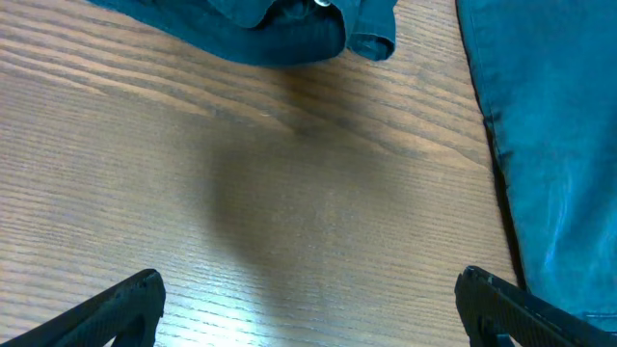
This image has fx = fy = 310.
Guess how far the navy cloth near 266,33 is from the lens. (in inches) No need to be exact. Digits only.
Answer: 9
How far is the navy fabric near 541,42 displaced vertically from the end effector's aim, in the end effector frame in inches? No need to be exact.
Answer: up: 2
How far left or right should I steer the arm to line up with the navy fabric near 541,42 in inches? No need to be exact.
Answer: right: 8
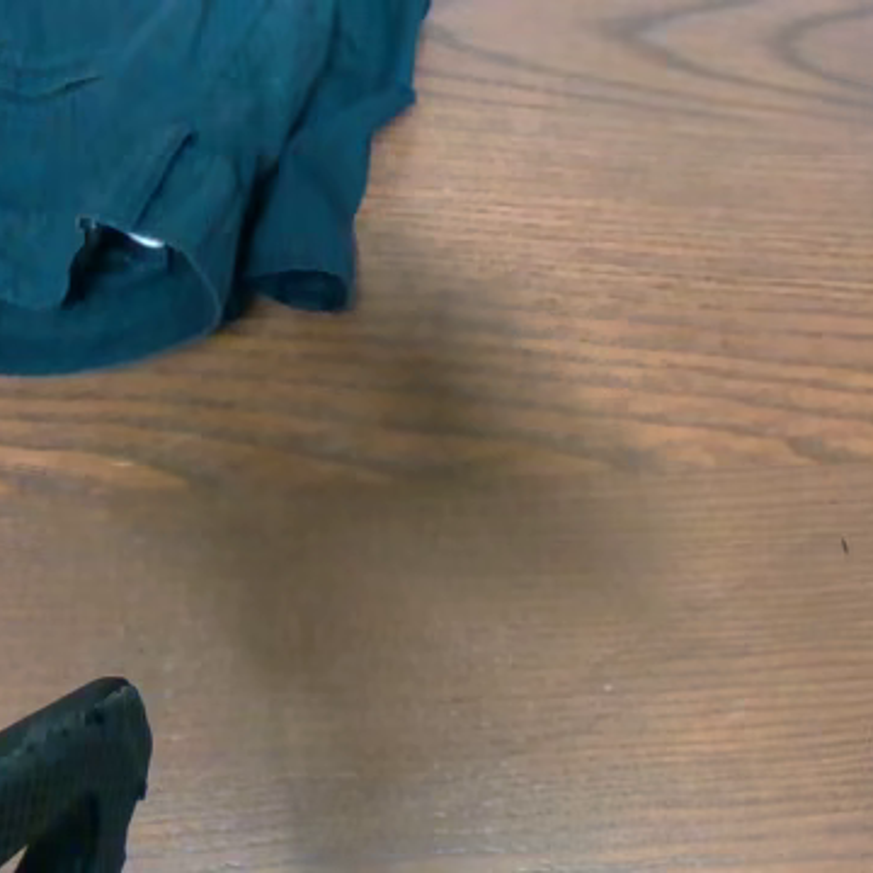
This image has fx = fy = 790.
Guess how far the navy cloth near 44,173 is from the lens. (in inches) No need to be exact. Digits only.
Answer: 12
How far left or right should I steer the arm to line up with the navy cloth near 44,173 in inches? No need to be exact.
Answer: left: 7
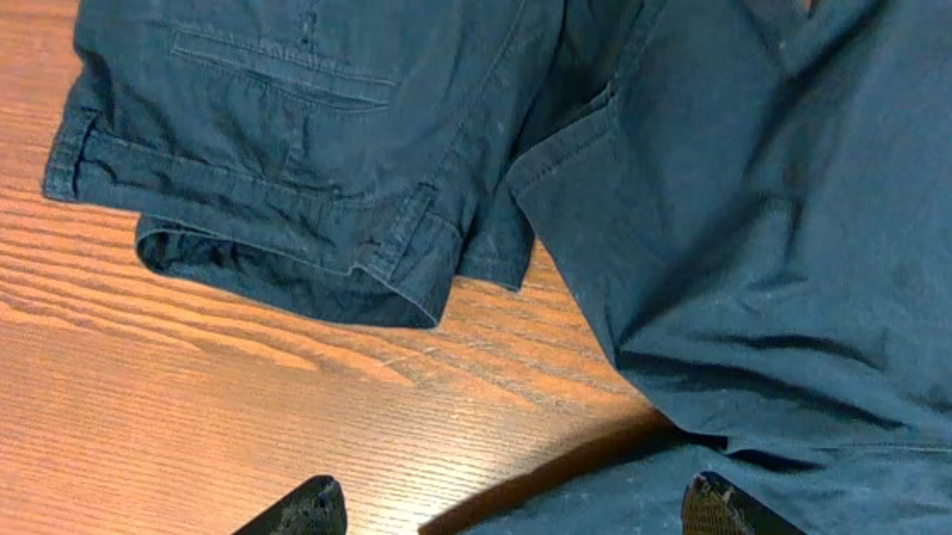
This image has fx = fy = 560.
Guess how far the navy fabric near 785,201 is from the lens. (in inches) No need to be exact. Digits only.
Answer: 12
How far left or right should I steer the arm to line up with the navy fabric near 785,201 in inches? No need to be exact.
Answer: right: 6
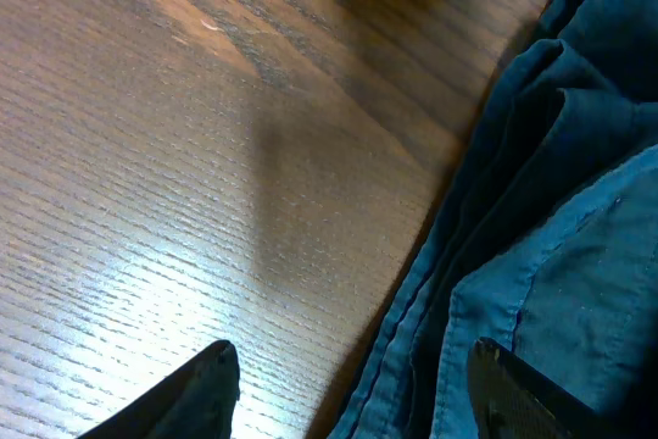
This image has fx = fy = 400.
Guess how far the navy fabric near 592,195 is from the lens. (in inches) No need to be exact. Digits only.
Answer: 6
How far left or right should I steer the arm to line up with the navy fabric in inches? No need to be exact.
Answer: right: 4
